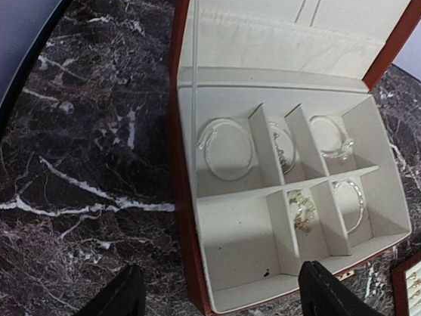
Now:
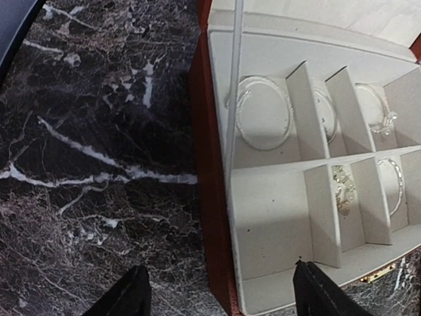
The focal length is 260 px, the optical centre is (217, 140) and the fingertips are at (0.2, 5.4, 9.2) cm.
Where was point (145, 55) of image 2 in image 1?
[128, 103]
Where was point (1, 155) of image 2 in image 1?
[8, 189]
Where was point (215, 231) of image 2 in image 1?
[188, 247]
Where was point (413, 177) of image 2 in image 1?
[373, 194]
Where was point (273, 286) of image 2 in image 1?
[242, 293]
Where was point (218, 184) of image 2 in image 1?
[188, 210]
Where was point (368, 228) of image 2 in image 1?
[330, 242]
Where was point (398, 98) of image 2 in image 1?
[354, 125]
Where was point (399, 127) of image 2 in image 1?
[357, 151]
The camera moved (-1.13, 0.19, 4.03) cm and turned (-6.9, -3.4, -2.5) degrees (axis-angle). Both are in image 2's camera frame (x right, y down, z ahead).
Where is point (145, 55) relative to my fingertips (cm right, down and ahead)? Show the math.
In image 1: (128, 103)
Lens distortion: too large to triangulate
Depth by eye ≈ 20.2 cm
Right of the camera ≈ -6.0 cm
Down from the camera ≈ -7.1 cm
Offset = (right, down, depth) - fingertips = (-6.0, -7.1, 20.2) - (0.2, 5.4, 9.2) = (-6.2, -12.5, 11.0) cm
Between the fingers? no
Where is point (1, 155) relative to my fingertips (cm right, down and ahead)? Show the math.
In image 1: (8, 189)
Lens distortion: too large to triangulate
Depth by eye ≈ 15.4 cm
Right of the camera ≈ -16.9 cm
Down from the camera ≈ 1.1 cm
Offset = (right, down, depth) - fingertips = (-16.9, 1.1, 15.4) - (0.2, 5.4, 9.2) = (-17.1, -4.3, 6.2) cm
Between the fingers? no
